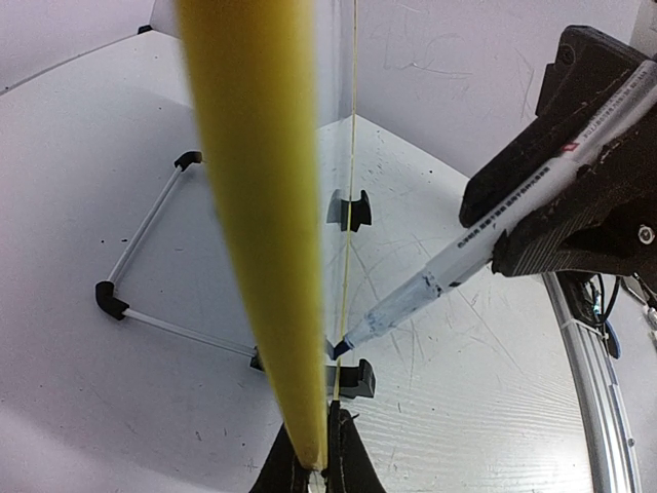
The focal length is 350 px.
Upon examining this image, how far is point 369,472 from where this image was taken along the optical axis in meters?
0.061

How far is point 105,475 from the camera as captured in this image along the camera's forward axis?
0.118 metres

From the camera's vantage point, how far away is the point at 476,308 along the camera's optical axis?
1.047 ft

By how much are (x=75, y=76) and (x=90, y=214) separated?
23.4cm

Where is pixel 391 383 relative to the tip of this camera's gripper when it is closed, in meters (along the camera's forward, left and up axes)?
(0.131, -0.049, -0.047)

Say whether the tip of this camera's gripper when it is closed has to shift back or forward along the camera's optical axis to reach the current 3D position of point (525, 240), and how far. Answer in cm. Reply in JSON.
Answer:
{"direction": "back", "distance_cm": 2.1}

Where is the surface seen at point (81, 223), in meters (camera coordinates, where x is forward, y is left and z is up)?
(0.203, 0.164, 0.011)

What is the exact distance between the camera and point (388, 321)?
91 mm

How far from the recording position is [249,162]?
0.033 m

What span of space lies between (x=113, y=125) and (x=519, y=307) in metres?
0.473

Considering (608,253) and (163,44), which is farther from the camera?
(163,44)

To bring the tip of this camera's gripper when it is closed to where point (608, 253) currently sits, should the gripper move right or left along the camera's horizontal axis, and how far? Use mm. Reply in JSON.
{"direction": "right", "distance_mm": 91}

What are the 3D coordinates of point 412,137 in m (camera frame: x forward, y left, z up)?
(0.554, -0.154, 0.172)

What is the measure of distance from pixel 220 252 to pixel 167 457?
14.2cm

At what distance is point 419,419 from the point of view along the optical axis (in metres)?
0.213

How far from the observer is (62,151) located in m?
0.234

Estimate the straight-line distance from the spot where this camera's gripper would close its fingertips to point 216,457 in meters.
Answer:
0.097

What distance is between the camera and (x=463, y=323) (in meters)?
0.297

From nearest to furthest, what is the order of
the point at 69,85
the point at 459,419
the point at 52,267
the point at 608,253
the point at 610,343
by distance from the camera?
the point at 608,253
the point at 52,267
the point at 459,419
the point at 69,85
the point at 610,343

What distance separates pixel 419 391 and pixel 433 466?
0.057 metres

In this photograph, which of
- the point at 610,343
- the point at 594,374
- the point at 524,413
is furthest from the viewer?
the point at 610,343

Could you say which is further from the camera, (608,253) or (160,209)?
(160,209)

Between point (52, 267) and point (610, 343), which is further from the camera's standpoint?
point (610, 343)

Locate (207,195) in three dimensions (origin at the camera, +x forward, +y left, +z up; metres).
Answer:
(0.272, 0.091, 0.036)

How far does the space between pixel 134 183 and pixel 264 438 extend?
20.7cm

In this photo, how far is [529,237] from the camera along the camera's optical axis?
7.2 cm

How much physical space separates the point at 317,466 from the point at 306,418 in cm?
2.2
